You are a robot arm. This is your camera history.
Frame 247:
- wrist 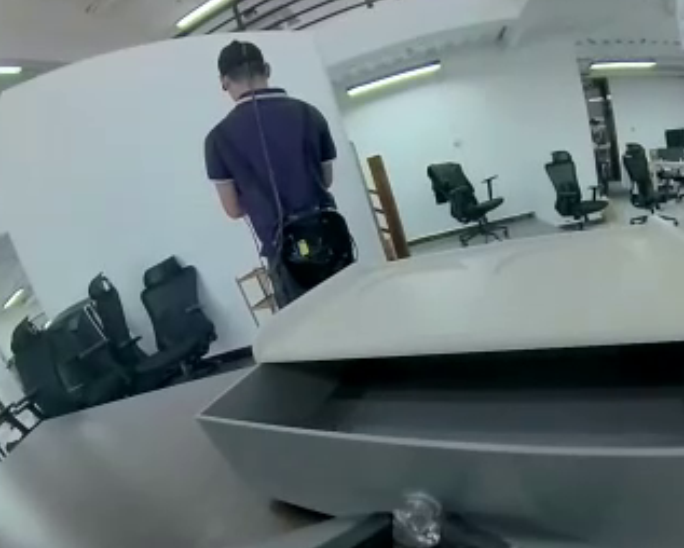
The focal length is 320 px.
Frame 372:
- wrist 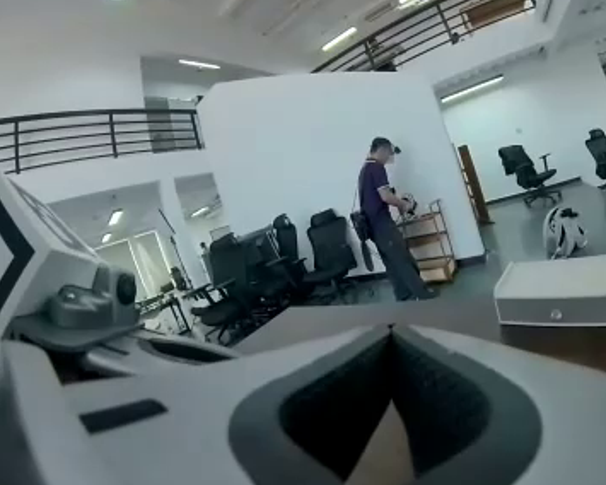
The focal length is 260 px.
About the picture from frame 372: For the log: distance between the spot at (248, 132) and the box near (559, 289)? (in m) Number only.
4.05
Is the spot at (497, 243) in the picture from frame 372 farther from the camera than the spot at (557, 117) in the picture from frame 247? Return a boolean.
False
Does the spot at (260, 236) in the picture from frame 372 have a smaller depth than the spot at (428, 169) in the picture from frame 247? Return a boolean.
True
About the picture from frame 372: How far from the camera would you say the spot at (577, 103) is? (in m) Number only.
2.26
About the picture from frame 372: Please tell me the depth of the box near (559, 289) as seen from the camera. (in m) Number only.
0.31
